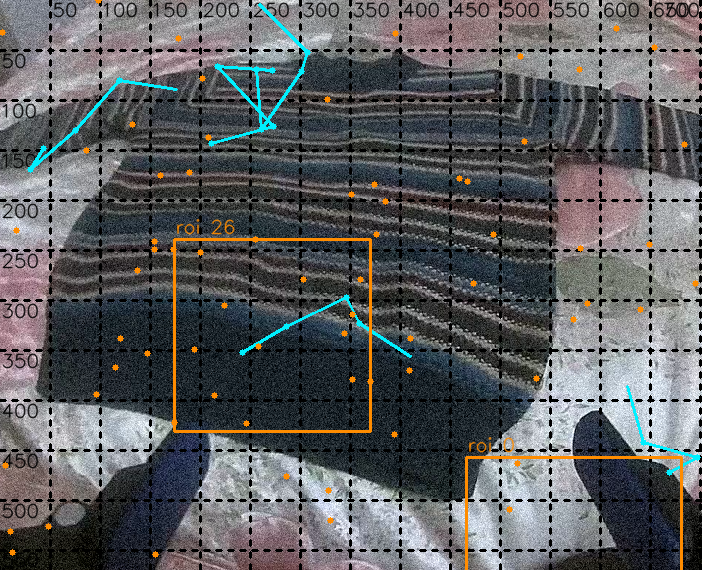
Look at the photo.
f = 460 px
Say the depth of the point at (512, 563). around 10.4 inches
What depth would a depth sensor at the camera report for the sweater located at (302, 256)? around 16.2 inches
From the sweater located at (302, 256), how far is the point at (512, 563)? around 12.3 inches
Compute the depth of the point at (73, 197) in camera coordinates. around 19.4 inches
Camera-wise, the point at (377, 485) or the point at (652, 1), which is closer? the point at (377, 485)
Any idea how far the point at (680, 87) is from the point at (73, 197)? around 34.9 inches
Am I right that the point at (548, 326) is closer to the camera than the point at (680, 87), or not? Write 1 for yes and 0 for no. 1
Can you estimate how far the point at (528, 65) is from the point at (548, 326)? around 17.7 inches
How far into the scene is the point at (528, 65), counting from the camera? around 22.9 inches
